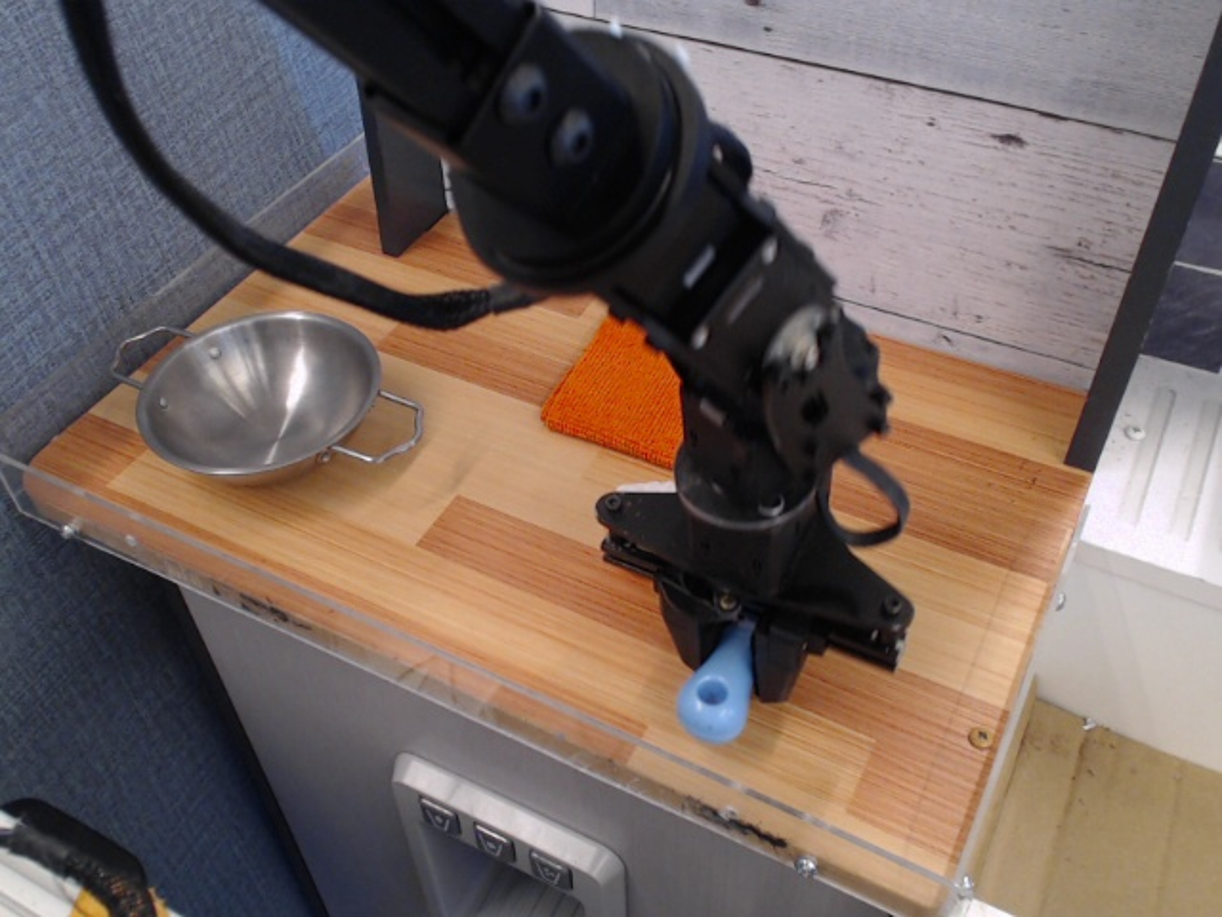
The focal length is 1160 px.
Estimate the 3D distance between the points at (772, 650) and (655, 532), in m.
0.051
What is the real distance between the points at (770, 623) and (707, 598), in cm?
2.4
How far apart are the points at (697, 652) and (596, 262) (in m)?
0.220
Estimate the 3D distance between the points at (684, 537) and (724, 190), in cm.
15.7
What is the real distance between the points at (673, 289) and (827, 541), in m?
0.147
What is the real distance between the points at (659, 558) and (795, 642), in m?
0.052
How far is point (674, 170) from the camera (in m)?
0.190
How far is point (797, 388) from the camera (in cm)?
25.8
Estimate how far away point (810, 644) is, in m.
0.360
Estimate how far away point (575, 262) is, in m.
0.200
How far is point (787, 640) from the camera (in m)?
0.350
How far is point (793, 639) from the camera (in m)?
0.350
